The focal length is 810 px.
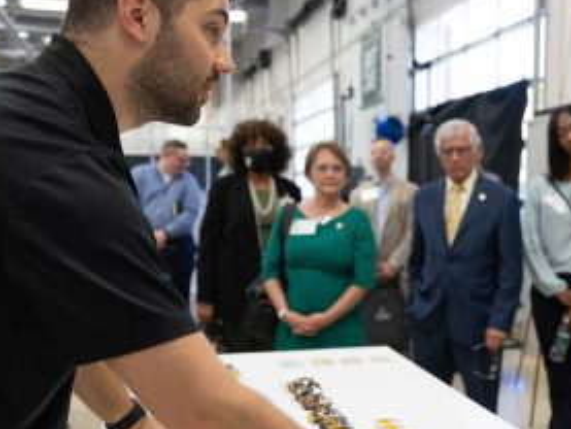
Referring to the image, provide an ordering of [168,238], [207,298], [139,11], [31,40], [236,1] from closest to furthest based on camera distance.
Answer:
1. [139,11]
2. [207,298]
3. [168,238]
4. [236,1]
5. [31,40]

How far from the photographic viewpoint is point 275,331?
3.08 m

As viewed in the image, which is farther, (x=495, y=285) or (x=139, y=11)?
(x=495, y=285)

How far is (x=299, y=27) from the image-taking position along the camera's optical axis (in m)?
12.2

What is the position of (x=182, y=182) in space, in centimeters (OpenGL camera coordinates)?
(-58, 18, -484)

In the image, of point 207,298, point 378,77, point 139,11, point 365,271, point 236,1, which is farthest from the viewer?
point 236,1

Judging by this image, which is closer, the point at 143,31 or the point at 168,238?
the point at 143,31

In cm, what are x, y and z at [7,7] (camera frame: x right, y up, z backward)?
(-390, 291, -1255)

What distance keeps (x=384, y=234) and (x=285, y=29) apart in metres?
9.42

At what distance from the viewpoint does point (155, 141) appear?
988 centimetres

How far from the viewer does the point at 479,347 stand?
2.85 meters

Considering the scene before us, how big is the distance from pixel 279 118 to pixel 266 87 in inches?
48.9

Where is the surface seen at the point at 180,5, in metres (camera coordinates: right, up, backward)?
(-0.12, 0.24, -1.00)

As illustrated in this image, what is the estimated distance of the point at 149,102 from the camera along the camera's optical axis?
3.36 feet

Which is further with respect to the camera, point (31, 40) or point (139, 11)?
point (31, 40)

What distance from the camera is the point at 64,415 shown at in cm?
109

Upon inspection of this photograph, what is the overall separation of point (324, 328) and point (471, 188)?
2.49 feet

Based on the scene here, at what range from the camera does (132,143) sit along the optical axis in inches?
374

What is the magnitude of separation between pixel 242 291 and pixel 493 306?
1.18 m

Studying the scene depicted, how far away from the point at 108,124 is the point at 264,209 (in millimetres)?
2558

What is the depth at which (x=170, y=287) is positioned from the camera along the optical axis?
0.85 metres

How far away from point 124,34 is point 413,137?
6915 mm

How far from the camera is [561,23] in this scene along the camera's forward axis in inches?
220
